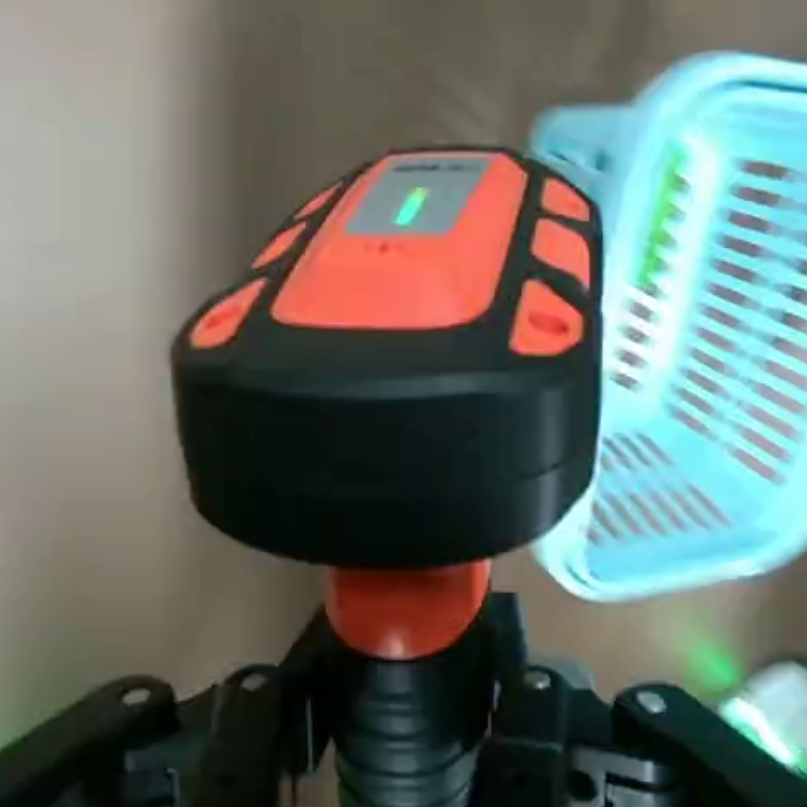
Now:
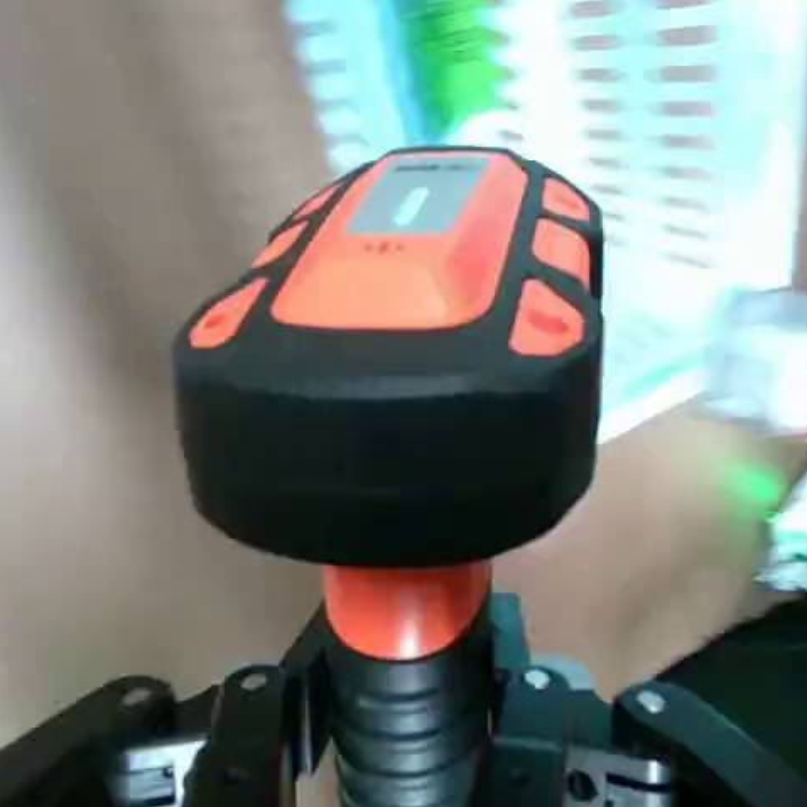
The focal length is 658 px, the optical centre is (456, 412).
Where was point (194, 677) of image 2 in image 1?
[208, 670]
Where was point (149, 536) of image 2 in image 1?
hidden
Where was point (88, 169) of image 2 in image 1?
hidden
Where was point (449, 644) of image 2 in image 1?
moved
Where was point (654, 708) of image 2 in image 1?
on the gripper
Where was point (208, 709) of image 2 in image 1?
on the gripper
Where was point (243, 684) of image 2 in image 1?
on the gripper
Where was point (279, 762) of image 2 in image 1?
on the gripper
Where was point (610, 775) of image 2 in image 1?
on the gripper
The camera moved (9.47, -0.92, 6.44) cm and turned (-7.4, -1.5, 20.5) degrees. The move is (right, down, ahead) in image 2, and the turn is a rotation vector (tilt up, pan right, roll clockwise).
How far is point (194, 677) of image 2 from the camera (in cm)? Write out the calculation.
Match in image 1: (208, 670)
Lens distortion: small
Corrected for the turn = (208, 670) rotated by (7.4, 1.5, -20.5) degrees = (324, 639)
Parallax in x = 324 - 194 = 130 px
Pixels from centre = 324 - 456 = -132 px
Depth = (focal length · move right - pixels from centre · move ahead) / parallax = (658 · 9.47 - (-132) · 6.44) / 130 = (6231.26 - (-850.08)) / 130 = 7081.34 / 130 = 54.5 cm
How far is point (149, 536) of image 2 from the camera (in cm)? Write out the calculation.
Match in image 1: hidden, so can't triangulate
Depth ≈ 47.5 cm
